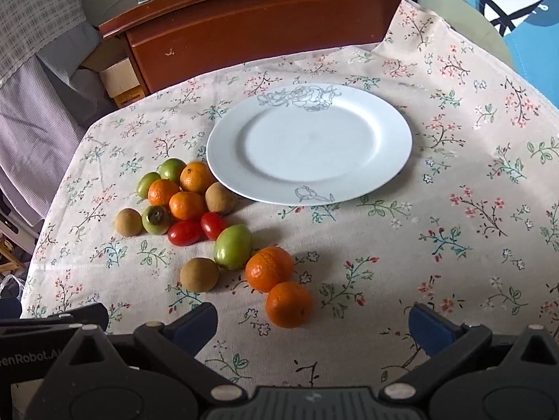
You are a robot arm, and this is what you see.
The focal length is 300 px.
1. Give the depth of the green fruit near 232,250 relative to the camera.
207 millimeters
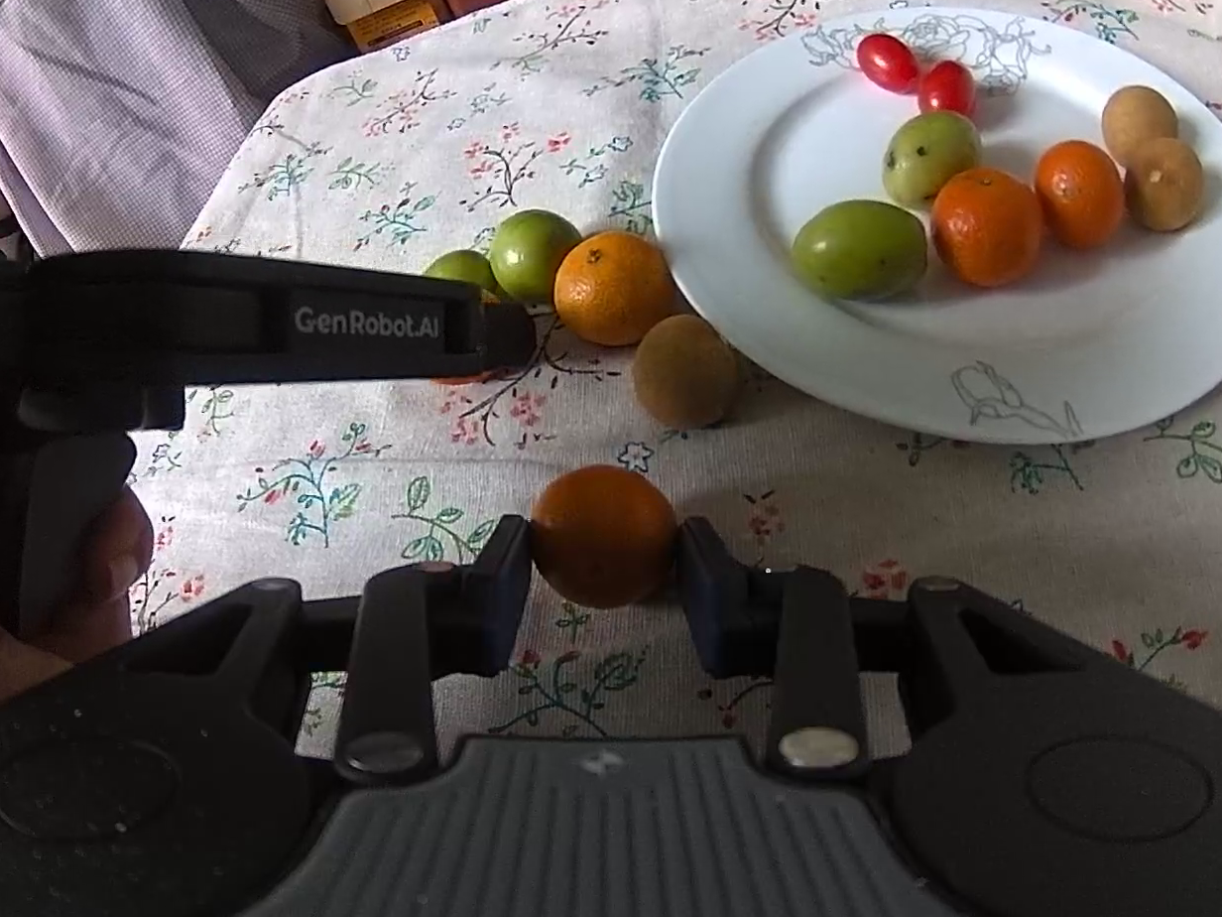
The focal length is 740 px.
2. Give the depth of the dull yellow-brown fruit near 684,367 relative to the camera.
181 millimeters
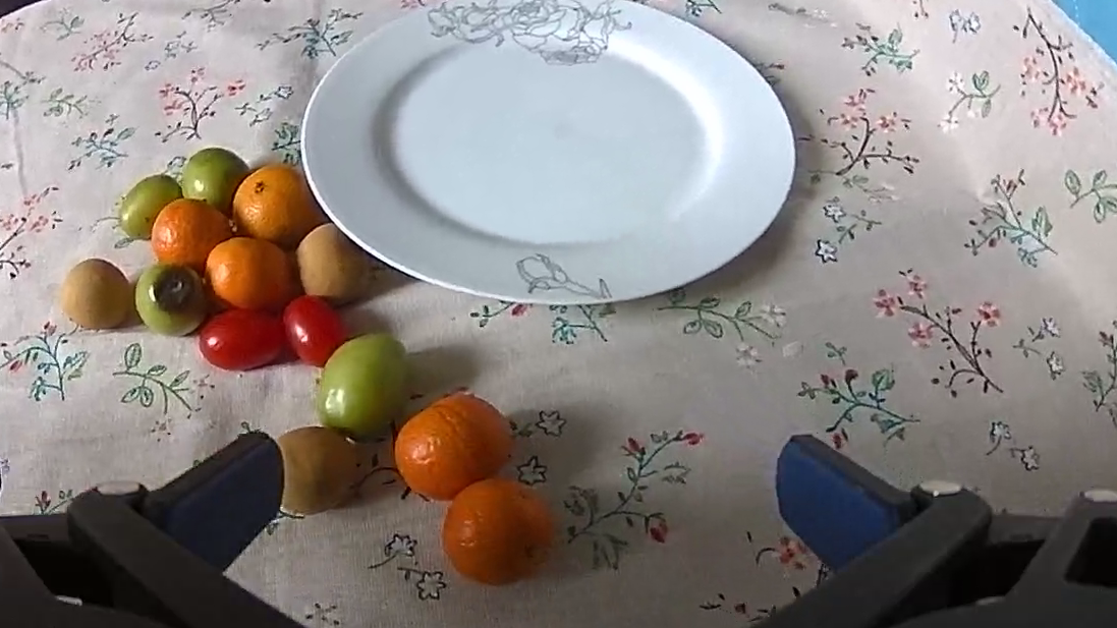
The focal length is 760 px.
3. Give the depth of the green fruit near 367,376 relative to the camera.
227 millimeters
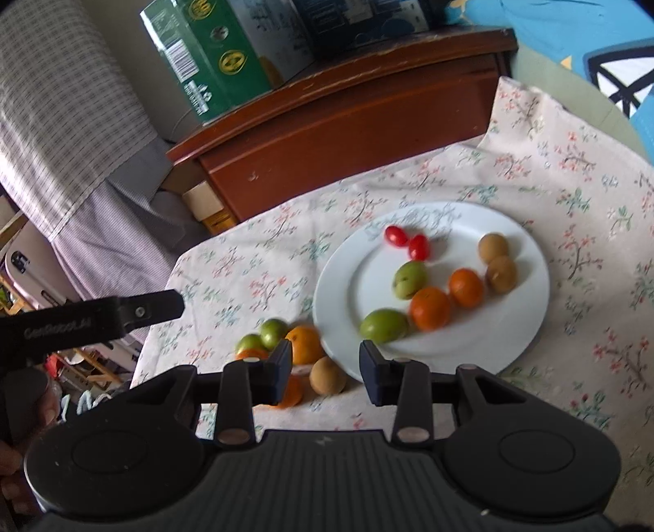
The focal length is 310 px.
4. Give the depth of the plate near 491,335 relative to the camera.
193 millimeters
